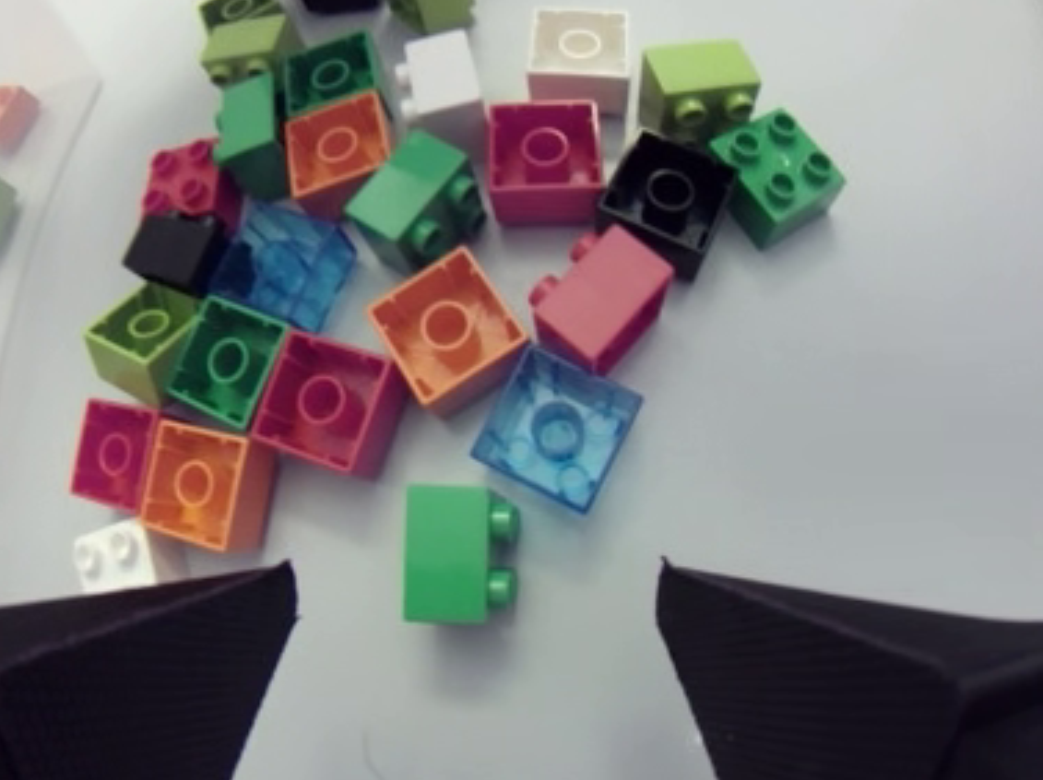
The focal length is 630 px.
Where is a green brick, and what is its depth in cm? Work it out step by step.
Pixel: (455, 554)
Edges: (459, 624), (462, 486)
Apparent span = √((462 - 459)² + (624 - 486)²) = 138 px
Real span ≈ 3.1 cm
Distance = focal length · real span / apparent span = 630 · 3.1 / 138 = 14.2 cm
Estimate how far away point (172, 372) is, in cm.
16.7
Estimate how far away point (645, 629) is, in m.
0.157
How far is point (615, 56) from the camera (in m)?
0.169
